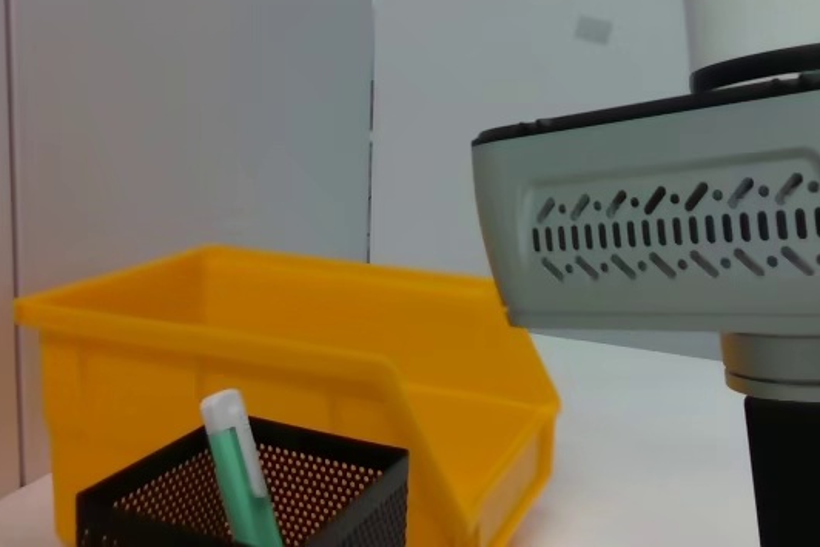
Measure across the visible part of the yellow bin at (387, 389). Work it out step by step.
Physical span ≈ 24.4 cm
Opposite edges: (45, 396), (556, 398)
Apparent span = sqrt((556 - 45)^2 + (398 - 396)^2) = 511 px
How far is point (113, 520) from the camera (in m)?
0.261
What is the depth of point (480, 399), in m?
0.490
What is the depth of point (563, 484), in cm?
53.6
